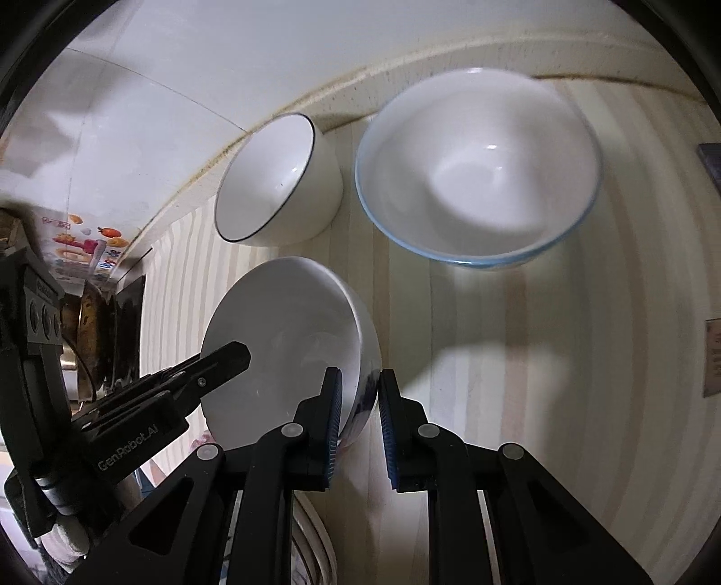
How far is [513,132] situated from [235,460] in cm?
20.5

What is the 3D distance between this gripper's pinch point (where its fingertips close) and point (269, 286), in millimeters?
68

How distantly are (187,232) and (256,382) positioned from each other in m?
0.309

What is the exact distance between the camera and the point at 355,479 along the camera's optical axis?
16.3cm

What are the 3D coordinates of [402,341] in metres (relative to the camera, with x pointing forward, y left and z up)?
(0.159, -0.025, -0.021)

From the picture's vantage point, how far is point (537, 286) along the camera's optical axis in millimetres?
122

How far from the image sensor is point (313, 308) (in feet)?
0.490

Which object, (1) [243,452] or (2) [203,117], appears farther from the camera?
(2) [203,117]

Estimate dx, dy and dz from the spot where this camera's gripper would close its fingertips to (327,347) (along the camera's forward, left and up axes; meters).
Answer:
(0.024, 0.018, 0.013)

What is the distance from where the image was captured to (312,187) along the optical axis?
0.151 m

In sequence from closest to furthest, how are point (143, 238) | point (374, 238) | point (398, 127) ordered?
point (398, 127) → point (374, 238) → point (143, 238)

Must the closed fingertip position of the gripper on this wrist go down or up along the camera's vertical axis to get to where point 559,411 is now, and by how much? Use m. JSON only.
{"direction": "down", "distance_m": 0.018}

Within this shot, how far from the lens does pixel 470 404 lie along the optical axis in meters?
0.134

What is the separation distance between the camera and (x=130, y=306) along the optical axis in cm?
50.2

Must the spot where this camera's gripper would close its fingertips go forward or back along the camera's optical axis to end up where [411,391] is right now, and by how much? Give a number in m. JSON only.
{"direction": "forward", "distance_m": 0.023}

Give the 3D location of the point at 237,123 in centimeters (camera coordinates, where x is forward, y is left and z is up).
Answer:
(20.6, 11.5, 17.3)

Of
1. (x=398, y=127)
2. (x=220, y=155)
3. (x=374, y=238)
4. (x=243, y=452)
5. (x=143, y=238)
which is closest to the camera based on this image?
(x=243, y=452)

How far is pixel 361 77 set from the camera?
15.6 centimetres

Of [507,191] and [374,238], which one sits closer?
[507,191]

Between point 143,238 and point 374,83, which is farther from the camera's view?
point 143,238

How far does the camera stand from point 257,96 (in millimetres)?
176

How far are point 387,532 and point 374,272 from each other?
18.0 centimetres

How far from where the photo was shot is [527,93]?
0.094 meters

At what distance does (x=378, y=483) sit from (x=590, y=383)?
0.140 meters

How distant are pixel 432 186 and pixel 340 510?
234 millimetres

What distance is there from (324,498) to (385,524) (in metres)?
0.052

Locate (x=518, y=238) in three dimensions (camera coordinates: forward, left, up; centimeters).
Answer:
(12.9, -8.6, 3.5)
